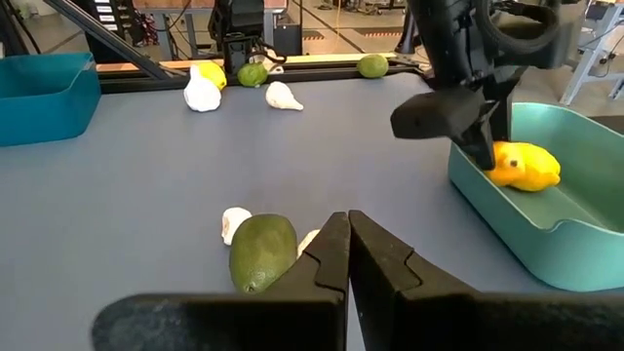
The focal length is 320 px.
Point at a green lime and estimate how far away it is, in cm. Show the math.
Position in the image: (373, 62)
Endpoints: (357, 66), (388, 66)
Apparent size = 388 − 357 = 31 px
Actual size ≈ 6.1 cm
Depth = focal length × actual size / apparent size = 320 × 6.1 / 31 = 63.0 cm
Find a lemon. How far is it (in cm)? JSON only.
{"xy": [211, 71], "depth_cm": 54.4}
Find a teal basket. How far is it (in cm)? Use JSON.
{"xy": [558, 224], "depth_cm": 22.3}
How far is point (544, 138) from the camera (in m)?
0.371
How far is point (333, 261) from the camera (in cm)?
6.9
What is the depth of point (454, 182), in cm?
35.6
